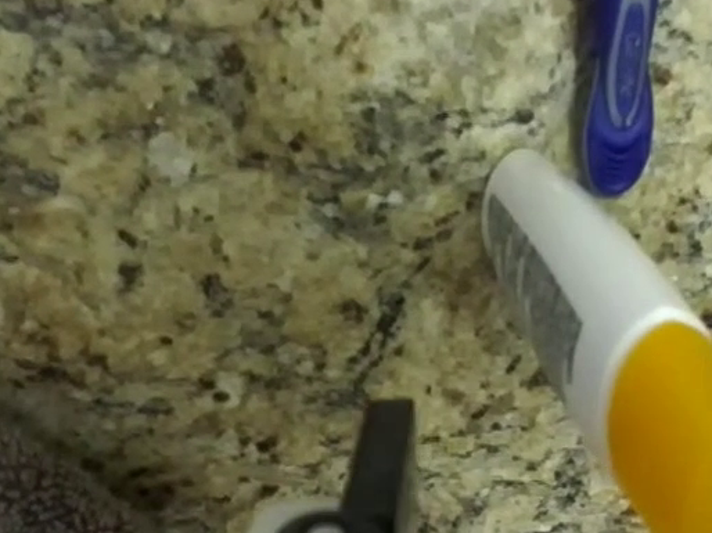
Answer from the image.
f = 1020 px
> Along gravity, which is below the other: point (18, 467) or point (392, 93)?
Point (392, 93).
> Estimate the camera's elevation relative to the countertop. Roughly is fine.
About 9 inches.
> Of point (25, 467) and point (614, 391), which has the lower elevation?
Point (25, 467).
